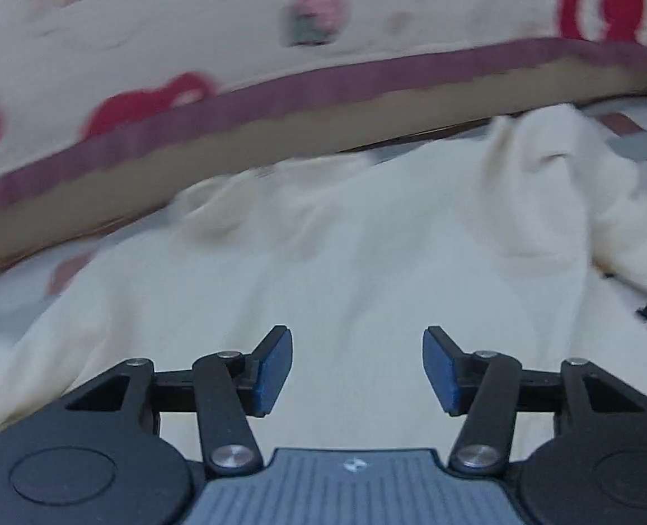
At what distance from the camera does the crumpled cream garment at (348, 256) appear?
385 millimetres

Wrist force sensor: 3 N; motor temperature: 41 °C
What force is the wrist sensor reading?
3 N

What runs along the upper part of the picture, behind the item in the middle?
A patterned cushion or mattress edge

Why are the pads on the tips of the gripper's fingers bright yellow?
The pads on the gripper's fingertips are blue, not yellow.

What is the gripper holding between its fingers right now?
The gripper's fingers are open and it isn't holding anything.

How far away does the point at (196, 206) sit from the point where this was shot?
436 millimetres

